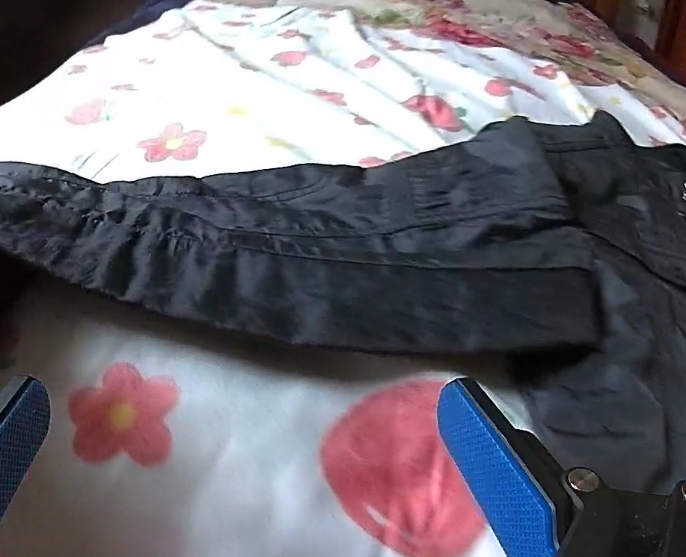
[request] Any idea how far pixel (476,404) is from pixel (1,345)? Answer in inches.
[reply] 6.5 inches
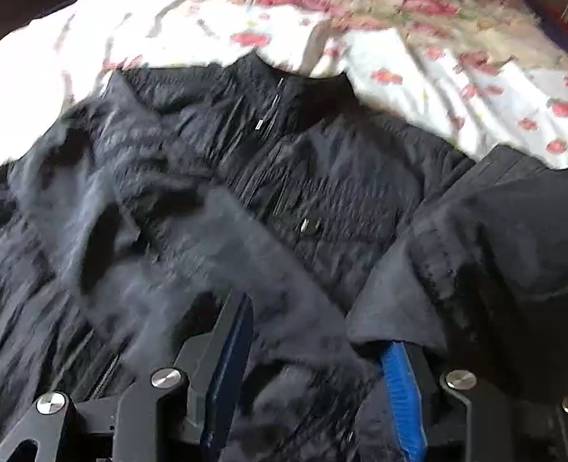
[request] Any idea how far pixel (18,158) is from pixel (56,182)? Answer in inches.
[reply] 3.9 inches
